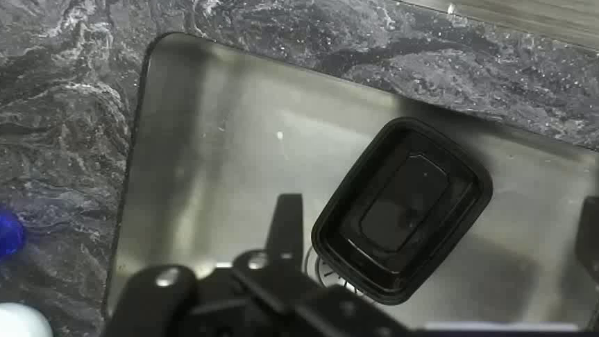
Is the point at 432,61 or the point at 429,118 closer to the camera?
the point at 432,61

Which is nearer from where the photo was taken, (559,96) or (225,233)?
(559,96)

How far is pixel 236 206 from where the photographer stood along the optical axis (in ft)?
2.489

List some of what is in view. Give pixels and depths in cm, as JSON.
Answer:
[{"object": "black container", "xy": [406, 204], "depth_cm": 66.8}]

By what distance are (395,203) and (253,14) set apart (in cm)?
30.6

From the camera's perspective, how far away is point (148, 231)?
29.76 inches

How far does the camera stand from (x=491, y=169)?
0.623m

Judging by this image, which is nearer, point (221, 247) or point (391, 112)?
point (391, 112)

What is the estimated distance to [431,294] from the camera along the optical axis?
68.1 centimetres

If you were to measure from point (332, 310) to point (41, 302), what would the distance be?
0.754m

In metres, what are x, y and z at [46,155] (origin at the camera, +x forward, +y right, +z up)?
(0.679, -0.317, 0.017)

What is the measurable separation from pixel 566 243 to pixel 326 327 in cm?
61.5

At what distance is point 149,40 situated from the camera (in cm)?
58.7

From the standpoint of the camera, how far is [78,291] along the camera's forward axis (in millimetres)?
712

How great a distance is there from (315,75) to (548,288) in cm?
40.4

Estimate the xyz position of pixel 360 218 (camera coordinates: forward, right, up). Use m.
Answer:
(0.694, 0.084, -0.068)

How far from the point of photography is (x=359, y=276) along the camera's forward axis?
66.3cm

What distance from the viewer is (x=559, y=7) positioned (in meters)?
0.902
